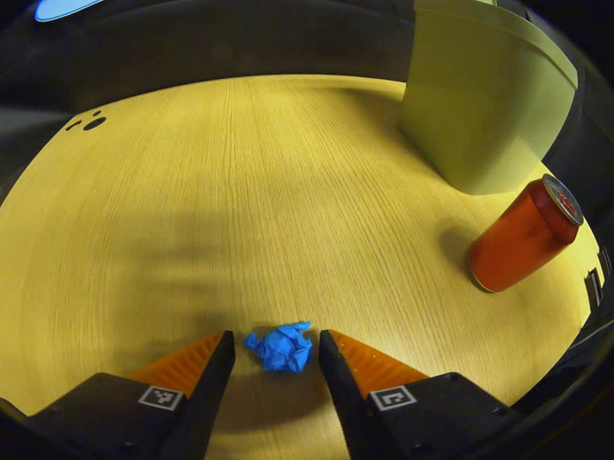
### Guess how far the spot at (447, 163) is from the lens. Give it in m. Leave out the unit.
0.249

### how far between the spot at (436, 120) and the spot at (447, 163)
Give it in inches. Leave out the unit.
2.4

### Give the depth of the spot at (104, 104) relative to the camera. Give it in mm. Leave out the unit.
357

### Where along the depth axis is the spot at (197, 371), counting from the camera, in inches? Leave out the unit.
3.4

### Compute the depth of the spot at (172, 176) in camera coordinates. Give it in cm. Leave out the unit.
21.8

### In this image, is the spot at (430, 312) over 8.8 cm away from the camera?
yep

